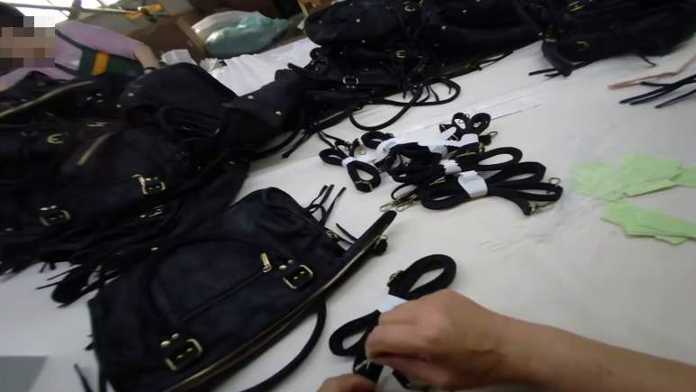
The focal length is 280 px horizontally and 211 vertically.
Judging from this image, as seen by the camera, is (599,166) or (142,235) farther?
(142,235)

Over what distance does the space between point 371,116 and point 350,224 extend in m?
0.37

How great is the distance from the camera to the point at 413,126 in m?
0.56

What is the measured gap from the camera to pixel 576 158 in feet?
1.26

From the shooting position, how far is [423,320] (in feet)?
0.69

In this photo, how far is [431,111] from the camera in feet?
1.92

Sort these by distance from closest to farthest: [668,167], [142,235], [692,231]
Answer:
[692,231], [668,167], [142,235]

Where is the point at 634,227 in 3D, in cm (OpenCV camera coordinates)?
(32.0, 4.6, 29.4)

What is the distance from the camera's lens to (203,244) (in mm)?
431

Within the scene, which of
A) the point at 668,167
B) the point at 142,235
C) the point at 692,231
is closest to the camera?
the point at 692,231

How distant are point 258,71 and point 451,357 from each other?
1319mm

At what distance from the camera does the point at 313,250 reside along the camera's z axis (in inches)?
14.75

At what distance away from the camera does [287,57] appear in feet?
4.09

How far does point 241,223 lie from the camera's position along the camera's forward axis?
0.43 m

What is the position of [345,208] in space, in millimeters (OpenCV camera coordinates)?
(-2, 27, 457)

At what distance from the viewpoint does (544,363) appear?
0.634ft

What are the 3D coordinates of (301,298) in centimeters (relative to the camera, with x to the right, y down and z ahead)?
(-5.5, 16.2, 34.4)

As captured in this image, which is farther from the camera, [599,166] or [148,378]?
[599,166]

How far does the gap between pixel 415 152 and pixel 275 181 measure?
27.3 cm

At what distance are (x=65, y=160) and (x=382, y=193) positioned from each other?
1.811 feet

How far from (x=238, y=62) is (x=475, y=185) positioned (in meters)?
1.30

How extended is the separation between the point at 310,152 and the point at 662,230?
0.57 m
